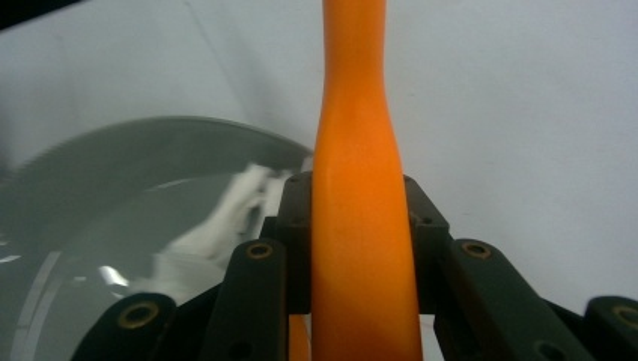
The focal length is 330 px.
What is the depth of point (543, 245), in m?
0.14
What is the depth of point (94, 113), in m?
0.20
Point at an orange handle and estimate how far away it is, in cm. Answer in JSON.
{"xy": [364, 283], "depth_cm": 6.8}
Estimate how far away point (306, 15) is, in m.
0.21
